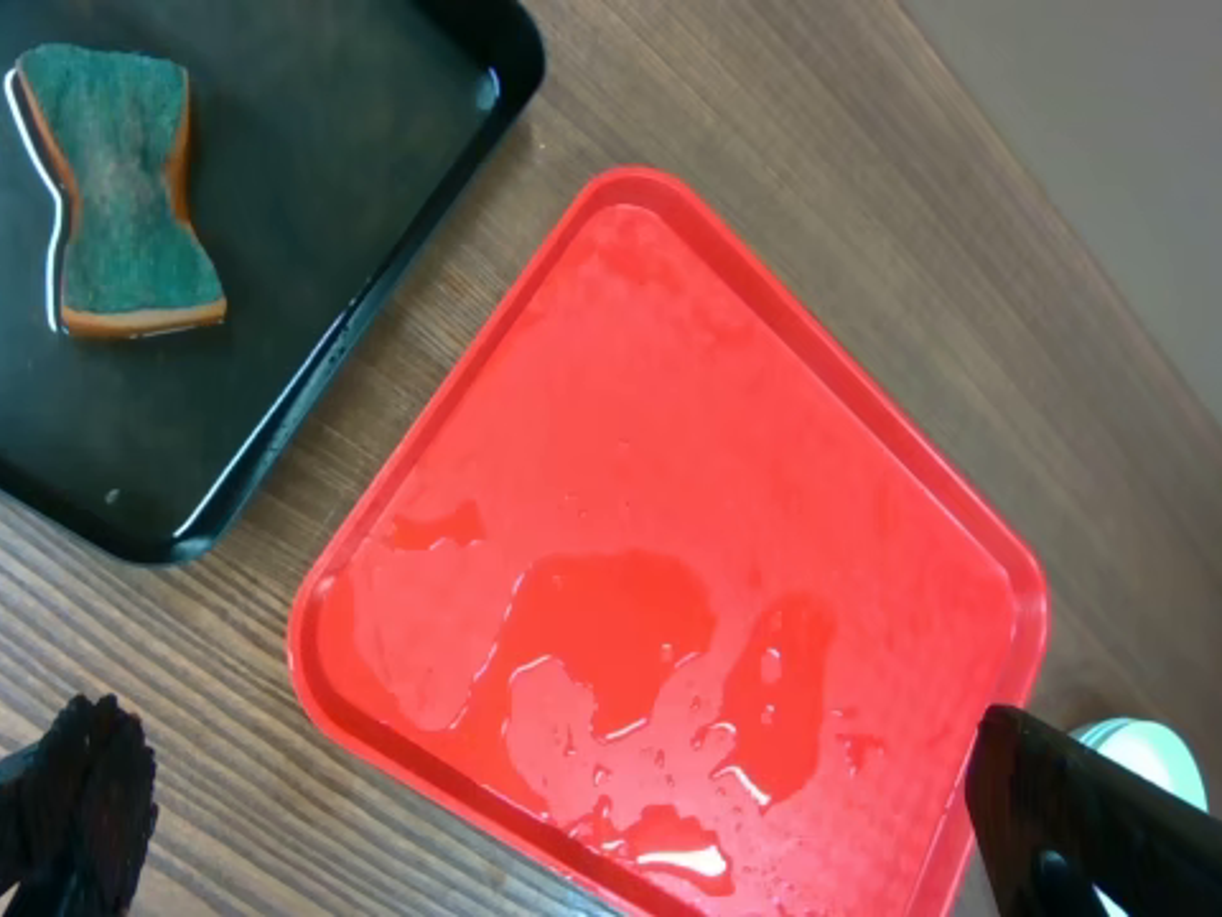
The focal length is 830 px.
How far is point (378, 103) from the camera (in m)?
0.35
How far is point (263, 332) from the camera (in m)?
0.32
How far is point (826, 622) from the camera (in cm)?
44.9
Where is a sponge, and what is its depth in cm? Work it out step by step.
Pixel: (108, 100)
Opposite edges: (98, 52), (145, 331)
Size in pixels = √((145 - 98)² + (331 - 52)²) = 283 px
Physical size ≈ 9.4 cm
Depth = focal length · physical size / size in pixels = 830 · 9.4 / 283 = 27.6 cm
